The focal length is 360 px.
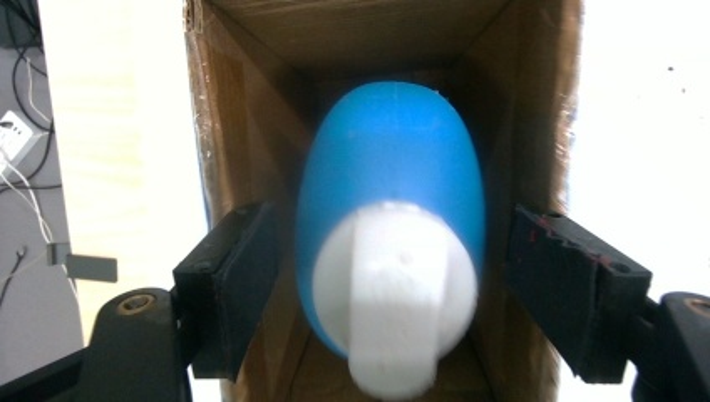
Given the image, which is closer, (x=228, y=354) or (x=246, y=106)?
(x=228, y=354)

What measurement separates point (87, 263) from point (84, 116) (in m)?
0.126

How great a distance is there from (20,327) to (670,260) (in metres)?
1.522

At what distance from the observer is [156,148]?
0.934ft

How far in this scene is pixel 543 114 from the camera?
0.103 m

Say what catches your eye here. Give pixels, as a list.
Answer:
- white cap (394, 309)
- blue bottle (394, 168)

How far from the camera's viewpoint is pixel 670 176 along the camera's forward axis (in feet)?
0.814

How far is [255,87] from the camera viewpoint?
136mm

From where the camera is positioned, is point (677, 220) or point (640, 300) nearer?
point (640, 300)

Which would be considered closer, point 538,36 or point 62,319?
point 538,36

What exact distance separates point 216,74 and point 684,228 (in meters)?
0.314

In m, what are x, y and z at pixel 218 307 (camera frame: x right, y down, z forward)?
(-0.025, 0.019, 0.066)

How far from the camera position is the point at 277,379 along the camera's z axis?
0.438ft

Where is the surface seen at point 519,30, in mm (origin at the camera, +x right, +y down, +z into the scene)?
(55, -56, 118)

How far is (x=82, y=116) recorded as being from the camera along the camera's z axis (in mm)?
293

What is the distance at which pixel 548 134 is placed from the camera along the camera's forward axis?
100 millimetres

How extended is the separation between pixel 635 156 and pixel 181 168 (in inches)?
12.98

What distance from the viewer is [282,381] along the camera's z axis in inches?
5.58
